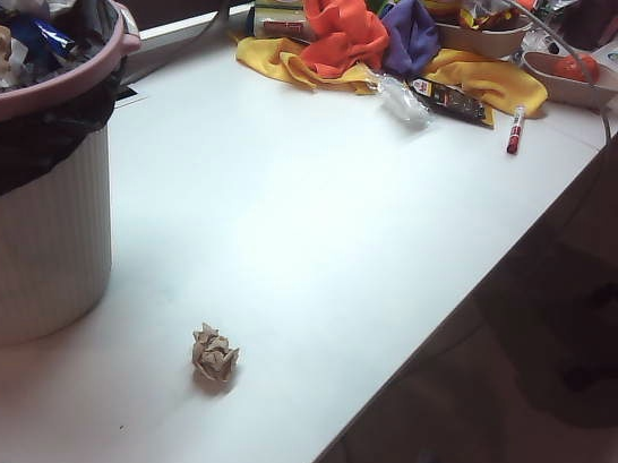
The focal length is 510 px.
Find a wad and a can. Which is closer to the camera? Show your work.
Wad: at (216, 354), depth ≈ 46.9 cm
Can: at (19, 238), depth ≈ 37.8 cm
Compare the depths: 37.8 < 46.9
Closer to the camera: can
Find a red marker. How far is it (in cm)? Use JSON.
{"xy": [515, 129], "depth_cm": 85.2}
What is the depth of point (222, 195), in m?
0.662
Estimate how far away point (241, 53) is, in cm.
92.1
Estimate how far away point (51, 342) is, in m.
0.483
